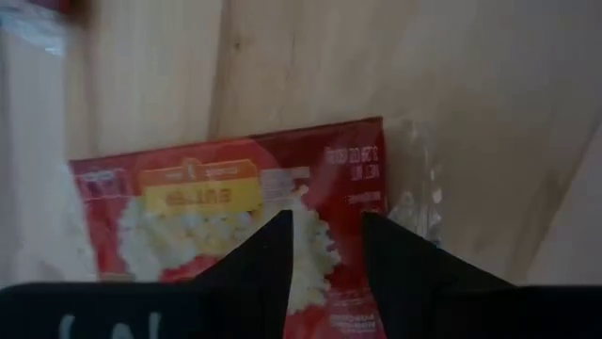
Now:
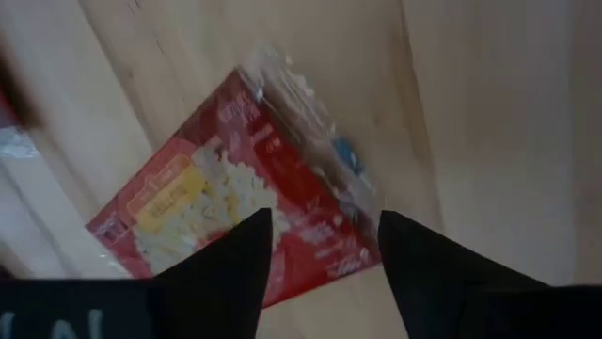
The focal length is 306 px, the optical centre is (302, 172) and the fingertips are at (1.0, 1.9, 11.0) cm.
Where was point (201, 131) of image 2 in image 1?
[294, 154]
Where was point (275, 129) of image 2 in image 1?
[381, 200]
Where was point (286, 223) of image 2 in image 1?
[323, 297]
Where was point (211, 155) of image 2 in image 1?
[286, 183]
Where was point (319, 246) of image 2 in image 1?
[346, 335]
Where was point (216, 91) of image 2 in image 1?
[339, 126]
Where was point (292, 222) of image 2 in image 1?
[331, 300]
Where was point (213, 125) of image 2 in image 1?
[312, 156]
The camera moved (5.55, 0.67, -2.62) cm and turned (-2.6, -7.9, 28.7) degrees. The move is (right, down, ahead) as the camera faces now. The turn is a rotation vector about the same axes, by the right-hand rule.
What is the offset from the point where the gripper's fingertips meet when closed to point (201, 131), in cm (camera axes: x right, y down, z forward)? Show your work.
Same point in image 1: (294, 154)
Lens distortion: small
Without the rotation = (294, 154) rotated by (2.6, 7.9, -28.7) degrees = (323, 136)
Parallax in x = 323 - 201 = 122 px
Pixels from centre = 323 - 302 = 21 px
Depth = (focal length * move right - pixels from centre * move ahead) / parallax = (306 * 5.55 - 21 * (-2.62)) / 122 = (1698.3 - (-55.02)) / 122 = 1753.32 / 122 = 14.4 cm
Right of the camera = (x - centre x) * depth / focal length = (201 - 302) * 14.4 / 306 = -4.8 cm
Down from the camera = (y - centre y) * depth / focal length = (131 - 172) * 14.4 / 306 = -1.9 cm
From the fingertips = (right, down, depth) - fingertips = (-4.8, -1.9, 14.4) - (1.0, 1.9, 11.0) = (-5.8, -3.8, 3.4) cm
Between the fingers? no
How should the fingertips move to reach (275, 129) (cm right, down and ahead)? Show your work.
Same point in image 1: (381, 200)
Lens distortion: small
Without the rotation = (381, 200) rotated by (2.6, 7.9, -28.7) degrees = (427, 134)
Parallax in x = 427 - 275 = 152 px
Pixels from centre = 427 - 302 = 125 px
Depth = (focal length * move right - pixels from centre * move ahead) / parallax = (306 * 5.55 - 125 * (-2.62)) / 152 = (1698.3 - (-327.5)) / 152 = 2025.8 / 152 = 13.3 cm
Right of the camera = (x - centre x) * depth / focal length = (275 - 302) * 13.3 / 306 = -1.2 cm
Down from the camera = (y - centre y) * depth / focal length = (129 - 172) * 13.3 / 306 = -1.9 cm
From the fingertips = (right, down, depth) - fingertips = (-1.2, -1.9, 13.3) - (1.0, 1.9, 11.0) = (-2.2, -3.8, 2.3) cm
Between the fingers? no
